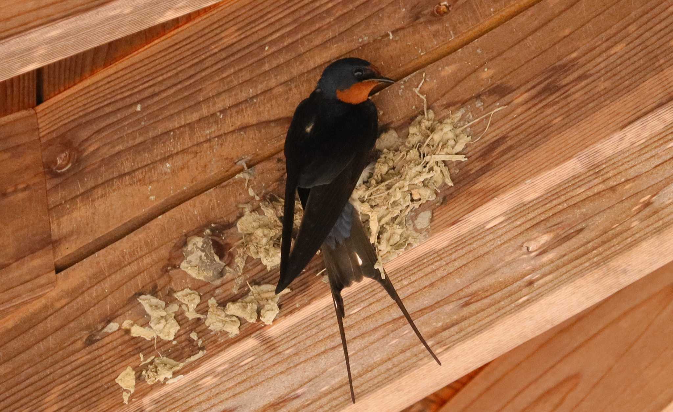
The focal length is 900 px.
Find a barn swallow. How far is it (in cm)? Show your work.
Position in the image: (332, 181)
Endpoints: (332, 63), (354, 402)
Size in pixels = sqrt((354 - 332)^2 + (402 - 63)^2) = 340 px
Actual size: about 17.0 cm
Distance = focal length * actual size / size in pixels = 900 * 17.0 / 340 = 45.0 cm
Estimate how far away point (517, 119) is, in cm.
45.8
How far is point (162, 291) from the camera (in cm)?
47.3
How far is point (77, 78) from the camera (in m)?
0.490
